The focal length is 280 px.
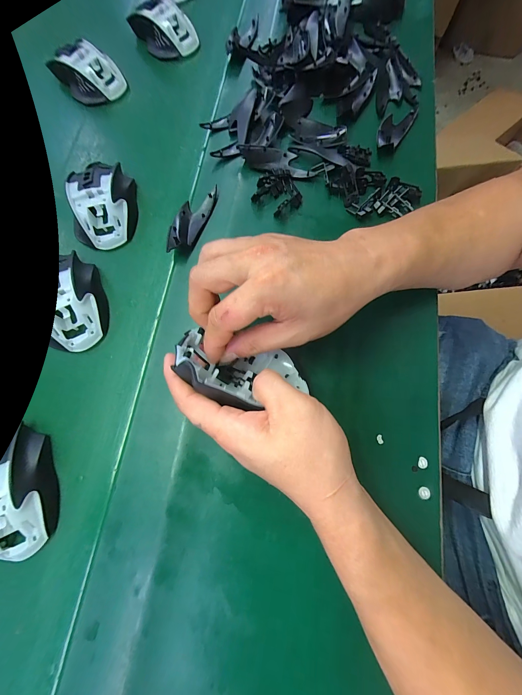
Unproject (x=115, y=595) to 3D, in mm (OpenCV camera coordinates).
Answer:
(-120, 205, 232)

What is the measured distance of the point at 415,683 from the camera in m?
0.17

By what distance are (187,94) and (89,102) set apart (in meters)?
0.14

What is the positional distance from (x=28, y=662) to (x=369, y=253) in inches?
16.80

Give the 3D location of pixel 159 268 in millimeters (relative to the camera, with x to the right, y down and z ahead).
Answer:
(-117, -92, 326)

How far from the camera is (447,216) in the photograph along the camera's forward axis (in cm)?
25.8

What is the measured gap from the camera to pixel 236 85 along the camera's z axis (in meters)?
0.39

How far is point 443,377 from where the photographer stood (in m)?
0.40

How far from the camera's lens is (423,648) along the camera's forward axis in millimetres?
172

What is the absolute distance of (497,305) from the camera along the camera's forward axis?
589 mm

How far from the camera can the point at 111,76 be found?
15.19 inches

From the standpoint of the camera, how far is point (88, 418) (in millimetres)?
281

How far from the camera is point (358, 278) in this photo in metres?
0.21

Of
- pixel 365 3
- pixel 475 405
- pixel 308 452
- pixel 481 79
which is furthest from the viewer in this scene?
pixel 481 79

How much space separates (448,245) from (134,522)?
0.37 meters

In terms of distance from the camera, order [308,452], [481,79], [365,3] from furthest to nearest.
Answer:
1. [481,79]
2. [365,3]
3. [308,452]

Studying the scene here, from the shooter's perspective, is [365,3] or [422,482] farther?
[365,3]

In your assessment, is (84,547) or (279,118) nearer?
(84,547)

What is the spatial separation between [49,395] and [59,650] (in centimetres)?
21.2

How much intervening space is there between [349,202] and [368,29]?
0.31m

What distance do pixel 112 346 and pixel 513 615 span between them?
51.0 cm

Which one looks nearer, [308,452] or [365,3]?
[308,452]

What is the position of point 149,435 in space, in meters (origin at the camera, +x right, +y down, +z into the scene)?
(-0.106, 0.084, 0.268)
